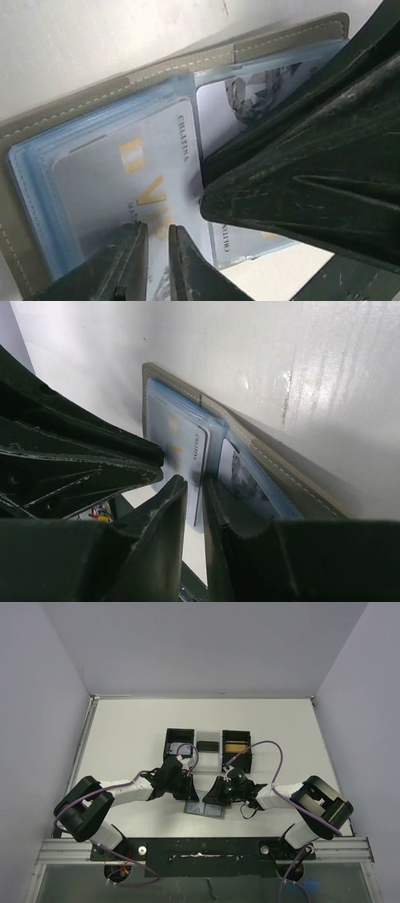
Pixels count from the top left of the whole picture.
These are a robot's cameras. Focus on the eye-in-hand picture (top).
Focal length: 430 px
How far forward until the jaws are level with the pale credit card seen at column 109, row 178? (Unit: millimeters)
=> 10 mm
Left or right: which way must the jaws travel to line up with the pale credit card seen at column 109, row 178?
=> left
